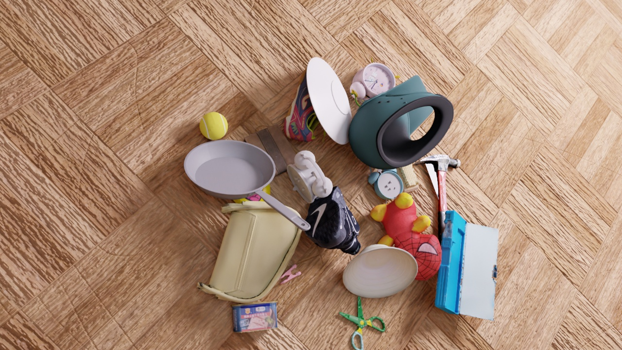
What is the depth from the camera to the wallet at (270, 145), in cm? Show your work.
Opposite edges: (250, 134), (285, 171)
Actual span across the line of sight: about 12.6 cm
Apparent span = sqrt((285 - 250)^2 + (171 - 134)^2) = 51 px
Focal length: about 450 px
Depth = focal length * actual span / apparent span = 450 * 12.6 / 51 = 111.2 cm
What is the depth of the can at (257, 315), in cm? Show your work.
Opposite edges: (232, 319), (276, 315)
Actual span across the line of sight: about 9.5 cm
Apparent span = sqrt((276 - 232)^2 + (319 - 315)^2) = 44 px
Depth = focal length * actual span / apparent span = 450 * 9.5 / 44 = 97.2 cm
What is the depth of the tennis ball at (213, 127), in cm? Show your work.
Opposite edges: (199, 126), (228, 126)
Actual span across the line of sight: about 6.8 cm
Apparent span = 228 - 199 = 29 px
Depth = focal length * actual span / apparent span = 450 * 6.8 / 29 = 105.5 cm
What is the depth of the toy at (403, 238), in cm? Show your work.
Opposite edges: (379, 204), (436, 273)
Actual span across the line of sight: about 22.2 cm
Apparent span = sqrt((436 - 379)^2 + (273 - 204)^2) = 89 px
Depth = focal length * actual span / apparent span = 450 * 22.2 / 89 = 112.2 cm
